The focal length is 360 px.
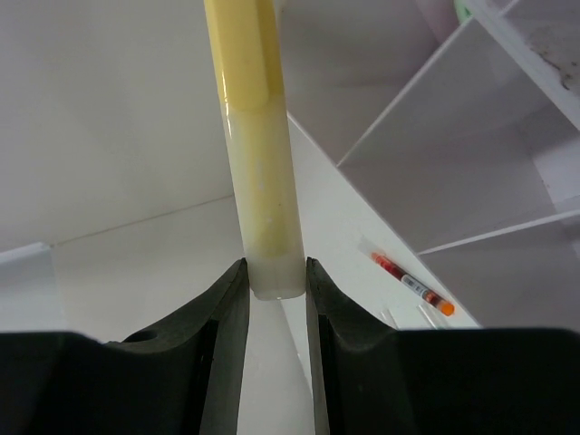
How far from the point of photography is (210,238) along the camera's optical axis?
1040 mm

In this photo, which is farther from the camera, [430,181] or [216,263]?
[216,263]

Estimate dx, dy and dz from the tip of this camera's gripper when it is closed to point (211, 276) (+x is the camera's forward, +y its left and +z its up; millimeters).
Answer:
(864, 221, -141)

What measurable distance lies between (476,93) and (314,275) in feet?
0.283

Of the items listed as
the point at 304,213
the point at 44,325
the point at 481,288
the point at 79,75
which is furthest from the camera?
the point at 44,325

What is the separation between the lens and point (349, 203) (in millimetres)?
428

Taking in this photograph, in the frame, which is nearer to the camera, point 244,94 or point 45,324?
point 244,94

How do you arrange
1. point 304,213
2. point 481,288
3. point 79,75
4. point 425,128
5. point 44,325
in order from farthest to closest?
1. point 44,325
2. point 304,213
3. point 79,75
4. point 481,288
5. point 425,128

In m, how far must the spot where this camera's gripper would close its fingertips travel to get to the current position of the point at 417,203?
0.075

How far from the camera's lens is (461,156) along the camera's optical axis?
18.5 centimetres

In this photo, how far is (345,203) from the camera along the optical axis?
0.436 m

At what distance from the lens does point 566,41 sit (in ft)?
0.255

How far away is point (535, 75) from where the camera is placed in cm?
8.0

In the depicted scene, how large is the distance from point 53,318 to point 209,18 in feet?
3.322

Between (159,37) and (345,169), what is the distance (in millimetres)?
358

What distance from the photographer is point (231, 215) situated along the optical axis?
106.8cm

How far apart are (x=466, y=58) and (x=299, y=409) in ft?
3.390

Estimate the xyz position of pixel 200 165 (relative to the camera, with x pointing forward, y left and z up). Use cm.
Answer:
(79.7, 20.2, 12.2)

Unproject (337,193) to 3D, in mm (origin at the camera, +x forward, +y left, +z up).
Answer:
(452, -58, 33)

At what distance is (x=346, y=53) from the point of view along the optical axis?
0.520ft

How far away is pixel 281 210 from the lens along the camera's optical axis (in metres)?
0.135

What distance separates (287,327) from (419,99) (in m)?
0.960

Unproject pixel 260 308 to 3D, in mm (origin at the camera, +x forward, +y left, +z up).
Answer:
(1013, 88, -250)

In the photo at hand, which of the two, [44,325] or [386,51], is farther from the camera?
[44,325]

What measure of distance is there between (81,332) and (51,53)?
76.5 centimetres

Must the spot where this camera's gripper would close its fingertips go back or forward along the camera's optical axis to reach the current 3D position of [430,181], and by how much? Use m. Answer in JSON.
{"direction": "forward", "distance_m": 0.028}

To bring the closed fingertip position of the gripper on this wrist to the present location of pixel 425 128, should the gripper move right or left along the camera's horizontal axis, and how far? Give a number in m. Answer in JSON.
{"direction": "right", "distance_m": 0.061}
